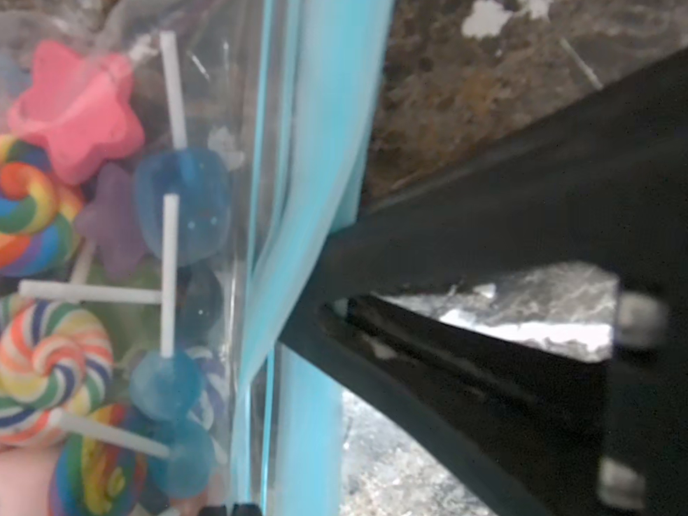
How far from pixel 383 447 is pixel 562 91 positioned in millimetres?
90

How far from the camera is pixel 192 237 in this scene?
87mm

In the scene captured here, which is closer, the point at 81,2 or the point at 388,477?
the point at 81,2

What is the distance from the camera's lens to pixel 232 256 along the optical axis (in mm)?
93

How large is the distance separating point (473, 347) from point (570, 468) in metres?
0.02

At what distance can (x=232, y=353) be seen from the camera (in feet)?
0.31

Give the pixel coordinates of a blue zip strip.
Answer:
(331, 87)

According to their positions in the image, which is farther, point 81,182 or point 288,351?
point 288,351

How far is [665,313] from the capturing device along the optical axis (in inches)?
2.16

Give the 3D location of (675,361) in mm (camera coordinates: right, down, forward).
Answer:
(31, 10, 56)

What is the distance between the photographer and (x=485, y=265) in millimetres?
66

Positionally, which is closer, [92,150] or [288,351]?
[92,150]

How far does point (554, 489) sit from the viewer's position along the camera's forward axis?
7.7 centimetres

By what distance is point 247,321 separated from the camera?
0.310 ft

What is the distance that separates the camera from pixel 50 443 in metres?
0.07

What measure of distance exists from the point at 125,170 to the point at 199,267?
22 millimetres

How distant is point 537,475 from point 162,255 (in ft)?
0.23

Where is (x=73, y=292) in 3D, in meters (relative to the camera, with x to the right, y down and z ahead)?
(-0.048, 0.006, 0.074)
